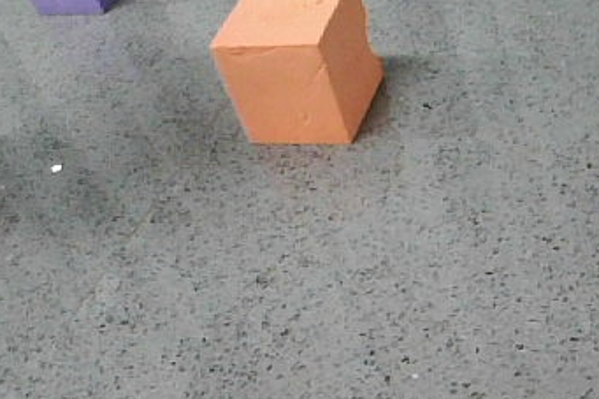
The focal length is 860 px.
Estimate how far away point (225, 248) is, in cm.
41.3
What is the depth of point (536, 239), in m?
0.372
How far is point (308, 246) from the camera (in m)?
0.400
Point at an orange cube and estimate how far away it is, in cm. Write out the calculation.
Pixel: (297, 64)
Opposite edges: (219, 66), (377, 57)
Size in pixels = √((377 − 219)² + (66 − 57)²) = 158 px
Physical size ≈ 8.4 cm
Depth = focal length × physical size ÷ size in pixels = 860 × 8.4 ÷ 158 = 45.7 cm
